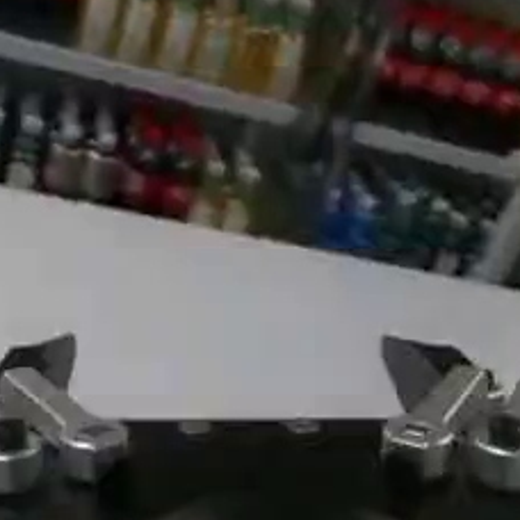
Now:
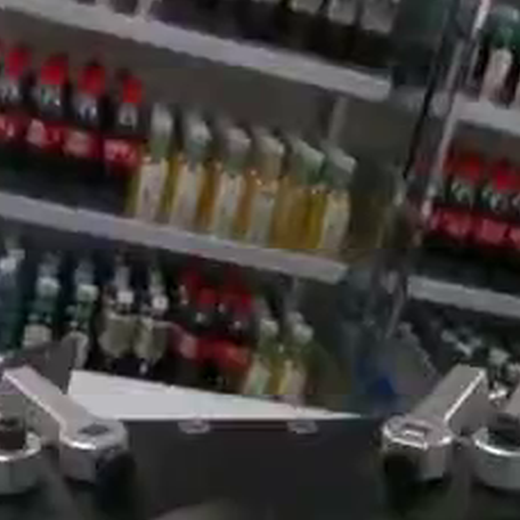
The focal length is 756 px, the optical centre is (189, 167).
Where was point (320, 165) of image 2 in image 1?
[276, 4]
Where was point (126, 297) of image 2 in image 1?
[73, 132]
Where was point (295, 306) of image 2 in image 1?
[244, 148]
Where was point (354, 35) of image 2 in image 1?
out of view
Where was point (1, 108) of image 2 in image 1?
out of view
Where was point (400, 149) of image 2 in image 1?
out of view
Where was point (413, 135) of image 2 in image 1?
out of view
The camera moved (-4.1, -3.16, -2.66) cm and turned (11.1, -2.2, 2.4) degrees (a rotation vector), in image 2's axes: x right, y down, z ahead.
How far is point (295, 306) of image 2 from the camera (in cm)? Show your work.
Same point in image 1: (244, 148)
Lens distortion: small
With the camera's turn undone = (244, 148) rotated by (-11.1, 2.2, -2.4) degrees = (277, 293)
Disparity in x = 277 - 295 = -18 px
Pixels from centre = 277 - 189 = 88 px
Depth = (focal length · move right - pixels from centre · move ahead) / disparity = (756 · (-4.1) - 88 · (-2.66)) / (-18) = (-3099.6 - (-234.08)) / (-18) = -2865.52 / (-18) = 159.2 cm
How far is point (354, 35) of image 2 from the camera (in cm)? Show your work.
Same point in image 1: out of view, so can't triangulate
Depth ≈ 145.1 cm
